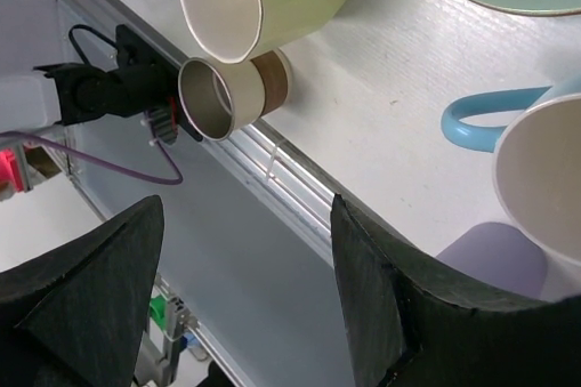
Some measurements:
> Would you disagree or agree that, from the camera's view, the light blue mug is not on the gripper's left?
Agree
> If arms enter from the left and right edges of the photo and the nearer arm always does the grasp, should the left arm take the light blue mug?
No
